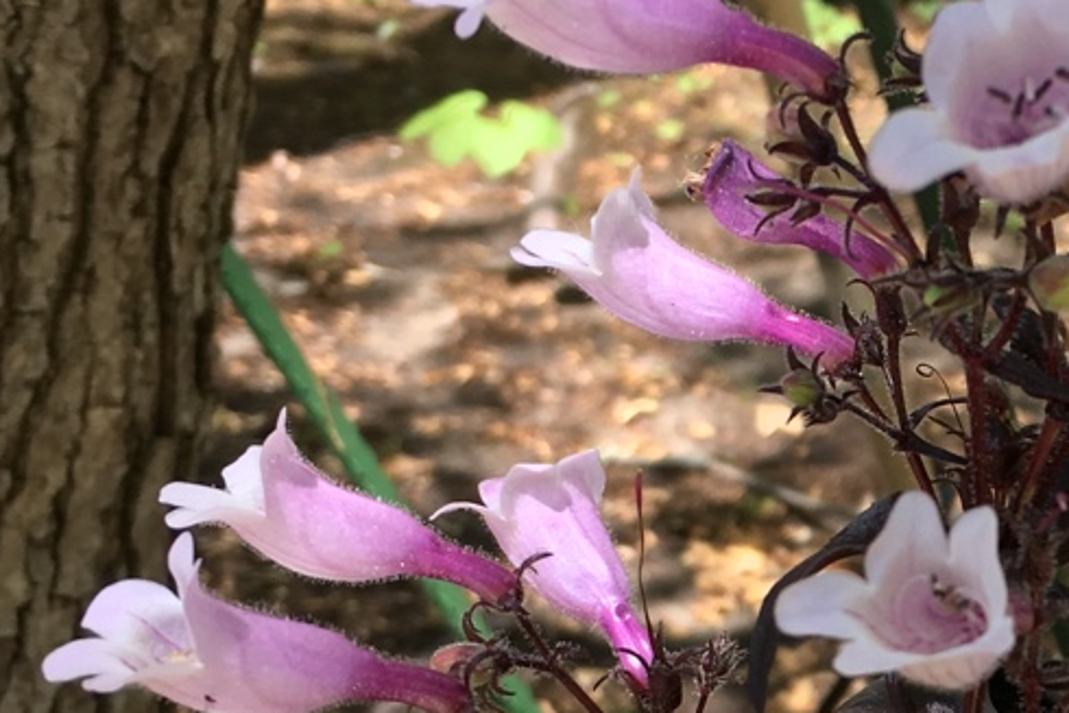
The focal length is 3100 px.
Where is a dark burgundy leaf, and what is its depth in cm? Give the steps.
Position in the image: (793, 576)
Endpoints: (747, 685), (889, 496)
Apparent size = sqrt((889 - 747)**2 + (685 - 496)**2) = 236 px
Physical size ~ 1.9 cm
Distance from the camera = focal length * physical size / apparent size = 3100 * 1.9 / 236 = 25.0 cm
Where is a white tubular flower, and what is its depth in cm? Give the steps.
Position in the image: (913, 600)
Endpoints: (779, 626), (1006, 583)
Apparent size = sqrt((1006 - 779)**2 + (626 - 583)**2) = 231 px
Physical size ~ 1.7 cm
Distance from the camera = focal length * physical size / apparent size = 3100 * 1.7 / 231 = 22.8 cm
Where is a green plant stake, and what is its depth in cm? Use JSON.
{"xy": [382, 489], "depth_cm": 40.4}
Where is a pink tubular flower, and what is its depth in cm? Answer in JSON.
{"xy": [614, 9], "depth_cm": 24.4}
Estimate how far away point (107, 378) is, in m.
0.385
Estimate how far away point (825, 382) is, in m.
0.255
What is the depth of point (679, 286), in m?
0.265
